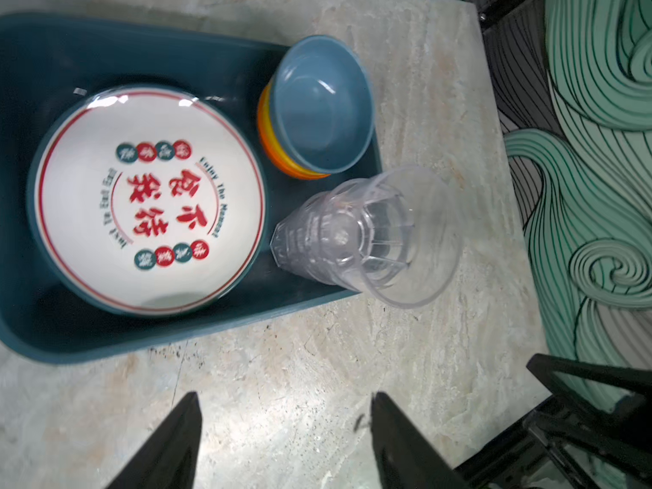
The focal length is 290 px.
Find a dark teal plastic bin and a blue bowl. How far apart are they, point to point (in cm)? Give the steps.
Dark teal plastic bin: at (31, 56), depth ≈ 22.7 cm
Blue bowl: at (321, 102), depth ≈ 31.4 cm
Offset across the image ≈ 24.0 cm
Depth offset = 31.4 − 22.7 = 8.7 cm
Total distance = √(offset across the image² + depth offset²) = √(24.0² + 8.7²) = 25.5 cm
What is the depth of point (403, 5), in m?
0.477
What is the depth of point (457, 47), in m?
0.520
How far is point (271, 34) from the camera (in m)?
0.375
